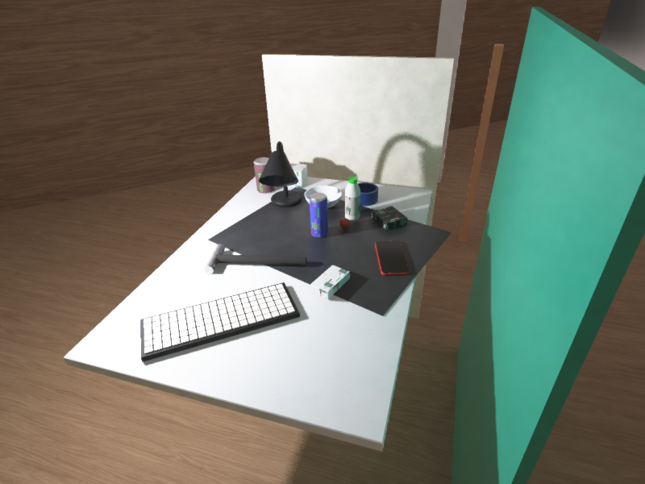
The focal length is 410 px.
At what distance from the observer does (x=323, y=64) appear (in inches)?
61.88

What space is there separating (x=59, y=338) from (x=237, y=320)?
159.3cm

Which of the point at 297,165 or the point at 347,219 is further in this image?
the point at 297,165

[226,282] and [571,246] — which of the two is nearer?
[571,246]

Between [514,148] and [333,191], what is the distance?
1.996 ft

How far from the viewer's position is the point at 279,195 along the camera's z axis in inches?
58.63

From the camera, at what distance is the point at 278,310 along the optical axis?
0.989 metres

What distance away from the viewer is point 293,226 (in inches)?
52.78

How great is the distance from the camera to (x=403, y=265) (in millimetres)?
1131

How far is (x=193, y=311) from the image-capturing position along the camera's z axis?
995 millimetres

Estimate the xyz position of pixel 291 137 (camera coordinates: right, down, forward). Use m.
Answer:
(-0.134, -0.450, 1.774)

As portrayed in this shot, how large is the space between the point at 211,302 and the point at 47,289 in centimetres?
189.9

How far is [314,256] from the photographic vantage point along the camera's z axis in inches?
47.08

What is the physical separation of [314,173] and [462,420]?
113.2 centimetres

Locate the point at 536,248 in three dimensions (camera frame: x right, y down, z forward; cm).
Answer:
(37.1, 1.2, 71.3)

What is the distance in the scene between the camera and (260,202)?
4.892 feet

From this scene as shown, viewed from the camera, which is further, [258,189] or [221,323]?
[258,189]
